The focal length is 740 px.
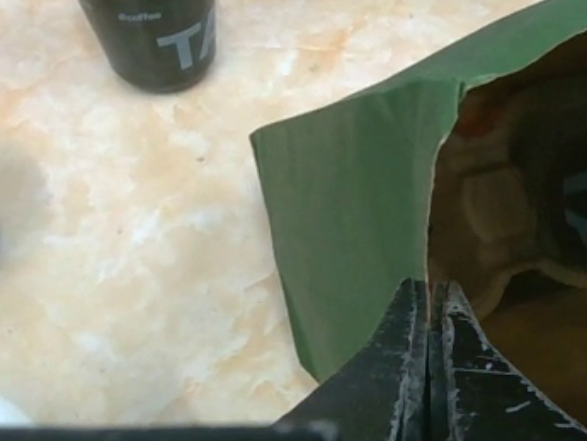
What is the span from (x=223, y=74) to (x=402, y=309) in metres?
0.388

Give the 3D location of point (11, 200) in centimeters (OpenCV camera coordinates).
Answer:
(-15.3, -1.2, 44.1)

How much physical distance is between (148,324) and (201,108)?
0.485 feet

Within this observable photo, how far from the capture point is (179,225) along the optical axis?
1.403 ft

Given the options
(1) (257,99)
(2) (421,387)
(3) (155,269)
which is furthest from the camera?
(1) (257,99)

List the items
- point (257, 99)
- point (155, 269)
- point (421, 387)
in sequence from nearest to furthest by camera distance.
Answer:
point (421, 387) < point (155, 269) < point (257, 99)

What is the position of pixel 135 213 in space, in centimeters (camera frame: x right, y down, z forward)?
(-8.5, -0.4, 43.3)

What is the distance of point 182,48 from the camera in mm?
446

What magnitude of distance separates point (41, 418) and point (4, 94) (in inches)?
8.40

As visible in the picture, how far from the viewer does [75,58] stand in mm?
502

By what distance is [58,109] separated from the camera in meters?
0.478

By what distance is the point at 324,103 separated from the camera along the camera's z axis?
47.5 cm

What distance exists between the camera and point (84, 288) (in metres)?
0.408

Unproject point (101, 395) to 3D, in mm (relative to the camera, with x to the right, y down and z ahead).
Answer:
(-89, 84, 375)

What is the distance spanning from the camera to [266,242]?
1.371ft

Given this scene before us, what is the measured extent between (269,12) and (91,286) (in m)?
0.230

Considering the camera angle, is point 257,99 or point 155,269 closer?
point 155,269

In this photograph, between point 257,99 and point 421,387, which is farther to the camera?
point 257,99

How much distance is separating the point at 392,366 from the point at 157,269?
32.4 centimetres

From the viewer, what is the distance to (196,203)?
0.435 meters

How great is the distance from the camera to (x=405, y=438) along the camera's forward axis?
0.074 metres

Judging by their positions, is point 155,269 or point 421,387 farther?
point 155,269

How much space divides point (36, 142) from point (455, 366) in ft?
1.341
